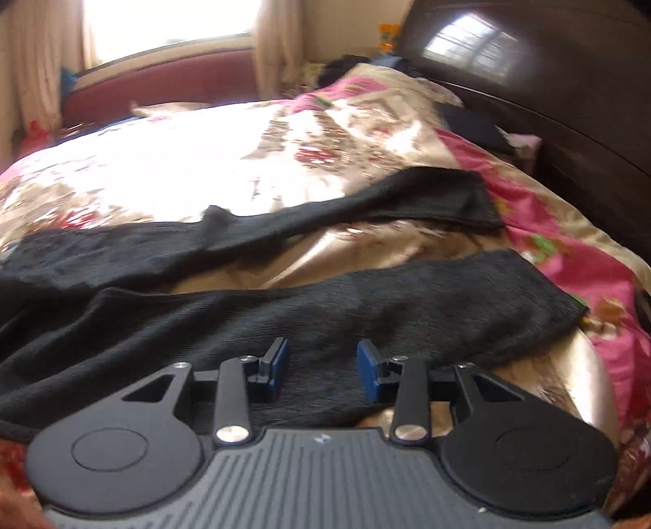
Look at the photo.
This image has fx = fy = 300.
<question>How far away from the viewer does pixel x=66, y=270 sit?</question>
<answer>Estimated at 0.272 metres.</answer>
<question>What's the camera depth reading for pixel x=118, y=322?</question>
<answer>Somewhere near 0.229 metres.</answer>
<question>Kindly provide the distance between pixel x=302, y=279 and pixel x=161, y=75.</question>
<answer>Around 2.202 metres, point to point.</answer>
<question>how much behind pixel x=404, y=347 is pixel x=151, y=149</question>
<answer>0.435 metres farther.</answer>
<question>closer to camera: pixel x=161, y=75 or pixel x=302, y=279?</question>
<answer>Pixel x=302, y=279 is the nearer one.</answer>
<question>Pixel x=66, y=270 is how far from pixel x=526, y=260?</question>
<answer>My estimate is 0.555 metres.</answer>
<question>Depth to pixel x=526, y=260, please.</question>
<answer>I'd say 0.299 metres.</answer>
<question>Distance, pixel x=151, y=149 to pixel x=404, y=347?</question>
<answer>It's about 0.770 metres.</answer>
